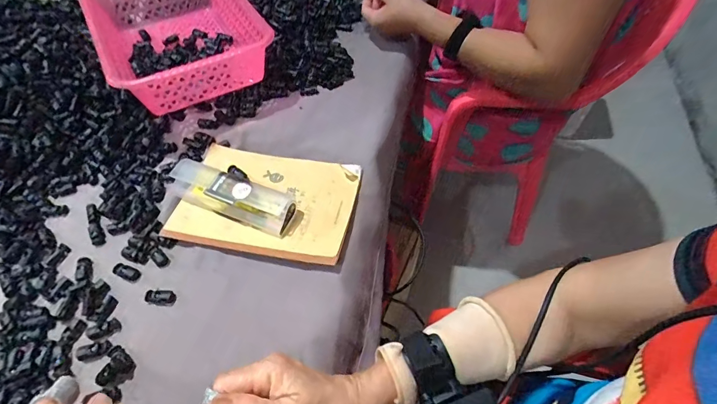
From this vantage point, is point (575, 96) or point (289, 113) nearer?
point (289, 113)

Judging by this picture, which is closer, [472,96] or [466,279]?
[472,96]

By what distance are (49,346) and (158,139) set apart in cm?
27.9

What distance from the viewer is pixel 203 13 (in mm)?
672

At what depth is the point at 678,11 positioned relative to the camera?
0.588 m

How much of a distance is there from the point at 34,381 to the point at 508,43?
2.523 feet

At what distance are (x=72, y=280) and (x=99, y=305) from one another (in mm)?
50

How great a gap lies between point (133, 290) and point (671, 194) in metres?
2.024

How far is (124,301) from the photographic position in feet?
1.291

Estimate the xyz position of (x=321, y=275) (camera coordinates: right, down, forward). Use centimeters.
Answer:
(-4.1, 8.0, 41.2)

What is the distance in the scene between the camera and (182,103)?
0.521 metres

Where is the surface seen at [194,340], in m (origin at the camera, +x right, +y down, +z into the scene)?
(-0.164, 0.139, 0.377)

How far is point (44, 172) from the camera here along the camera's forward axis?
19.21 inches

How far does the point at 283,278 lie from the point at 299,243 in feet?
0.135

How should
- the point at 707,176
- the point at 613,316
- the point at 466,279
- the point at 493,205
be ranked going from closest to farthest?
the point at 613,316 < the point at 466,279 < the point at 493,205 < the point at 707,176

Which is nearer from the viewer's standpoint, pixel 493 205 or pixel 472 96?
pixel 472 96

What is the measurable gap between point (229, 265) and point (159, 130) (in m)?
0.246

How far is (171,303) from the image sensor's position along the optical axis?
1.293 ft

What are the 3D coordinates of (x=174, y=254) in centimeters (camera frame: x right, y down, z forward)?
(-20.9, 6.0, 42.7)

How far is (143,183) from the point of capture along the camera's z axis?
488 mm

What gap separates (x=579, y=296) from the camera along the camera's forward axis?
33.1cm

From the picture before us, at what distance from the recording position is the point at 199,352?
1.216ft

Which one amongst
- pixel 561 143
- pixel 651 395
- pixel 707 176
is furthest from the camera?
pixel 707 176
